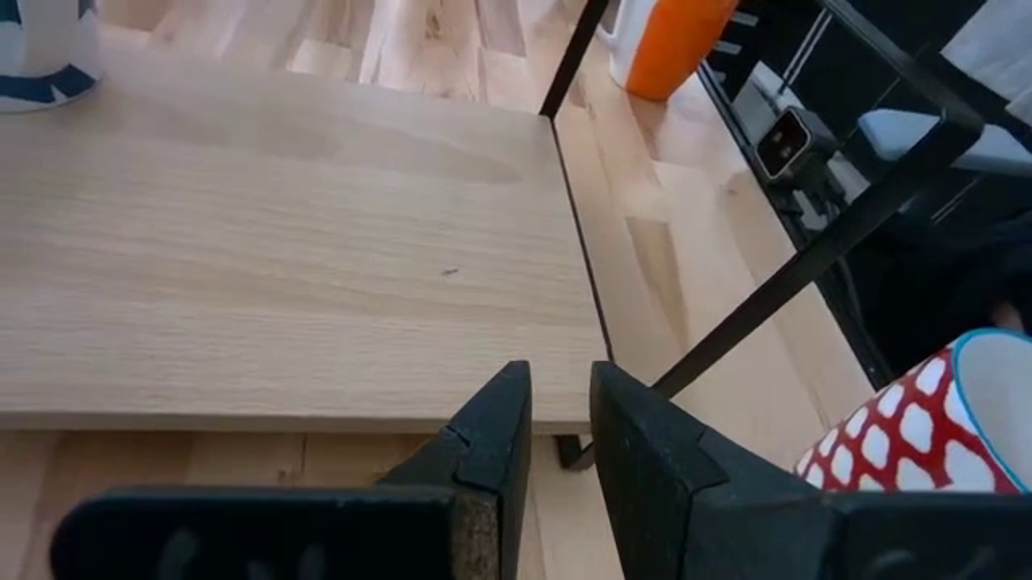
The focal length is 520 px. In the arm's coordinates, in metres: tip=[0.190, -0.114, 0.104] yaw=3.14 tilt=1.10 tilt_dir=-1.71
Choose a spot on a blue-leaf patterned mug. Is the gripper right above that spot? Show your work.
Blue-leaf patterned mug: at (52, 66)
Spot straight below the gripper: (492, 507)
Offset right in the image ≈ -0.197 m
Offset up in the image ≈ 0.156 m
Image right, in the arm's axes = (cos(yaw), sin(yaw)) = (cos(3.14), sin(3.14)) = (-1.000, 0.002)
Image up, in the arm's axes = (-sin(yaw), cos(yaw)) = (-0.002, -1.000)
Move = offset right * image right + offset up * image up = -0.197 * (-1.000, 0.002) + 0.156 * (-0.002, -1.000) = (0.197, -0.156) m
Target = tip + move = (0.190, -0.114) + (0.197, -0.156) = (0.387, -0.270) m
Length of the move = sqrt(0.197^2 + (-0.156)^2) = 0.251 m
Lined up (within 0.02 m)? 0.251 >= 0.02, so no
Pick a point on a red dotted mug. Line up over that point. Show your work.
Red dotted mug: at (937, 435)
Spot straight below the gripper: (492, 507)
Offset right in the image ≈ 0.130 m
Offset up in the image ≈ 0.015 m
Image right, in the arm's axes = (cos(yaw), sin(yaw)) = (cos(3.14), sin(3.14)) = (-1.000, 0.002)
Image up, in the arm's axes = (-sin(yaw), cos(yaw)) = (-0.002, -1.000)
Move = offset right * image right + offset up * image up = 0.130 * (-1.000, 0.002) + 0.015 * (-0.002, -1.000) = (-0.130, -0.015) m
Target = tip + move = (0.190, -0.114) + (-0.130, -0.015) = (0.060, -0.129) m
Length of the move = sqrt((-0.130)^2 + (-0.015)^2) = 0.131 m
Already lined up (within 0.02 m)? 0.131 >= 0.02, so no
